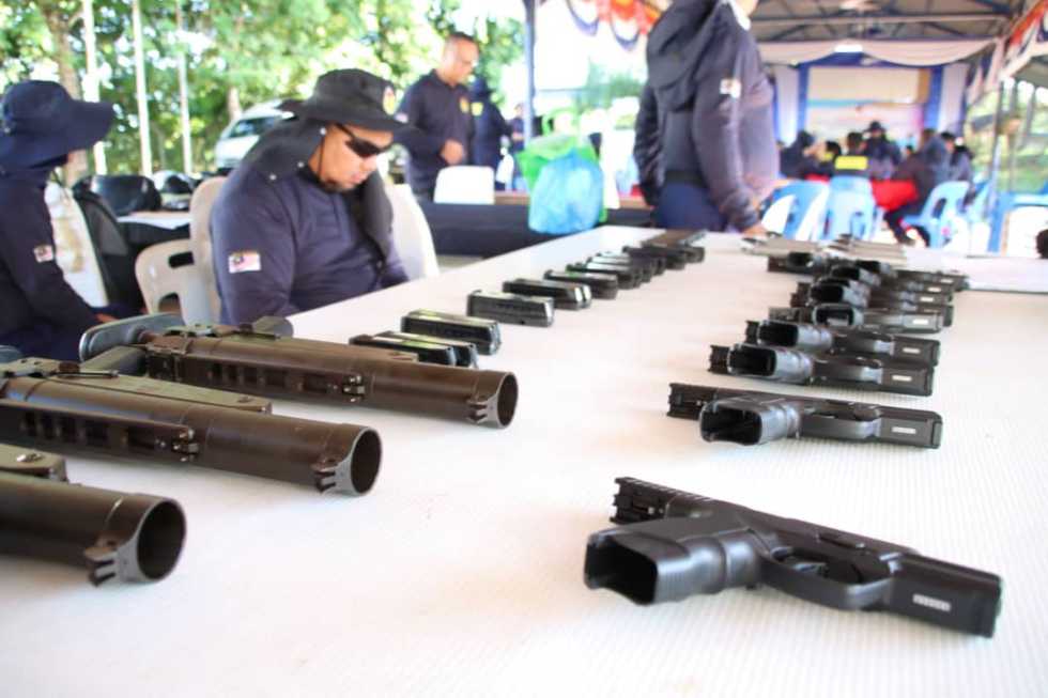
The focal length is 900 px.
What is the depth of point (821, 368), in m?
1.183
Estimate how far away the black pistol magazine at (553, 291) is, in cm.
170.7
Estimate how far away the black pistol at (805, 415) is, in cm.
96.7
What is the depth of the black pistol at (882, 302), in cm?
167.7
